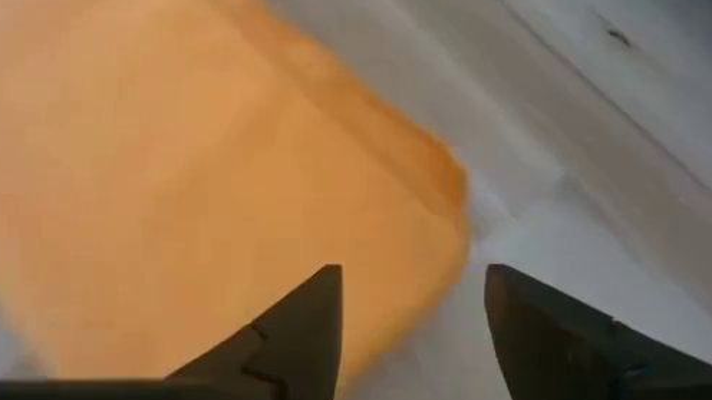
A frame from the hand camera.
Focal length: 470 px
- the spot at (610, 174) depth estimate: 17.0 cm
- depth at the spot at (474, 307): 16.1 cm
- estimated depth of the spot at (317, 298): 8.3 cm
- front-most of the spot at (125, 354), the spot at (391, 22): The spot at (125, 354)
